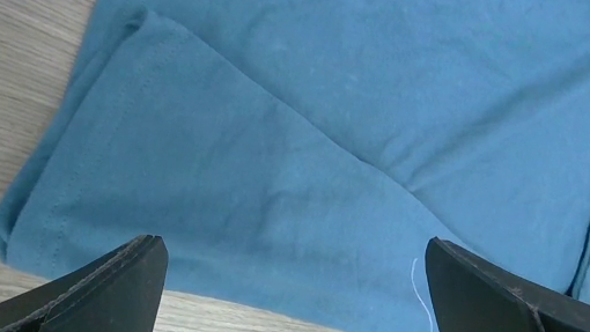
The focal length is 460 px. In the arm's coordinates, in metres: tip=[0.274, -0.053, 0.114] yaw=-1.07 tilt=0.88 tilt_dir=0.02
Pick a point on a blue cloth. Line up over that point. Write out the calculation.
Blue cloth: pixel (310, 93)
Spot straight below the gripper: (209, 208)
Gap right in the image ≈ 0.062 m
Gap up in the image ≈ 0.059 m
Image right, in the arm's axes = (cos(yaw), sin(yaw)) = (cos(-1.07), sin(-1.07)) = (0.480, -0.877)
Image up, in the arm's axes = (-sin(yaw), cos(yaw)) = (0.877, 0.480)
Move = gap right × image right + gap up × image up = 0.062 × (0.480, -0.877) + 0.059 × (0.877, 0.480) = (0.082, -0.026) m
Goal = tip + move = (0.274, -0.053) + (0.082, -0.026) = (0.356, -0.079) m
Length of the move = √(0.082² + (-0.026)²) = 0.086 m
Already lined up (within 0.02 m)? 0.086 ≥ 0.02, so no
